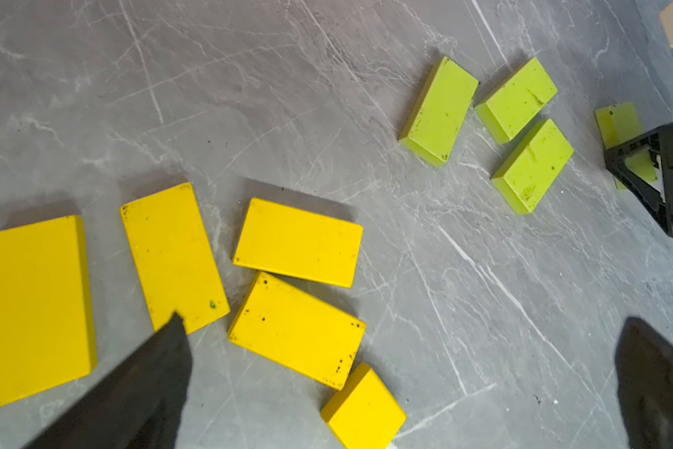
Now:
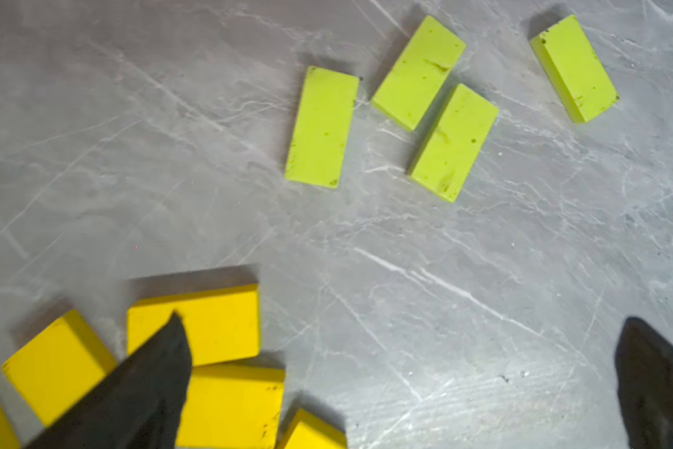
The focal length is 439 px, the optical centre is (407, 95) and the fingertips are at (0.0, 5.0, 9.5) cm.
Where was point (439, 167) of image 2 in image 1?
[525, 178]
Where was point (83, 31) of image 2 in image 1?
out of view
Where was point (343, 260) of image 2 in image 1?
[428, 234]
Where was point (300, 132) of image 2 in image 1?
[426, 105]
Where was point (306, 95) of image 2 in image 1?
[437, 78]
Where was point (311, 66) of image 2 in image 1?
[444, 57]
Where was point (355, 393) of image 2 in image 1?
[412, 366]
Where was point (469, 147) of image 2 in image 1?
[548, 171]
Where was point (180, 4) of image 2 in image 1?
out of view
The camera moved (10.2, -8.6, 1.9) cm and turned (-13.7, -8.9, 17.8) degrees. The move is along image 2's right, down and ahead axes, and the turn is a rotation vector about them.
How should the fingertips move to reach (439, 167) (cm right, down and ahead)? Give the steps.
Same point in image 1: (525, 178)
Lens distortion: small
Corrected for the turn = (525, 178) rotated by (13.7, 8.9, -17.8) degrees = (605, 22)
Parallax in x = 605 - 439 = 166 px
Pixels from centre = 605 - 407 = 198 px
Depth = (focal length * move right - pixels from centre * move ahead) / parallax = (439 * 10.2 - 198 * 1.9) / 166 = (4477.8 - 376.2) / 166 = 4101.6 / 166 = 24.7 cm
Right of the camera: about 1.8 cm
Down from the camera: about 3.8 cm
Offset = (right, down, depth) - fingertips = (1.8, 3.8, 24.7) - (0.0, 5.0, 9.5) = (1.8, -1.2, 15.2) cm
Would the fingertips close on that exact spot? no
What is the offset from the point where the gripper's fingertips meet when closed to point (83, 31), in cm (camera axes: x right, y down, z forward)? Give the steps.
Same point in image 1: out of view, so can't triangulate
Estimated depth: about 23.7 cm
Right of the camera: about -17.5 cm
Down from the camera: about -3.2 cm
Offset = (right, down, depth) - fingertips = (-17.5, -3.2, 23.7) - (0.0, 5.0, 9.5) = (-17.5, -8.2, 14.2) cm
Would the fingertips close on that exact spot? no
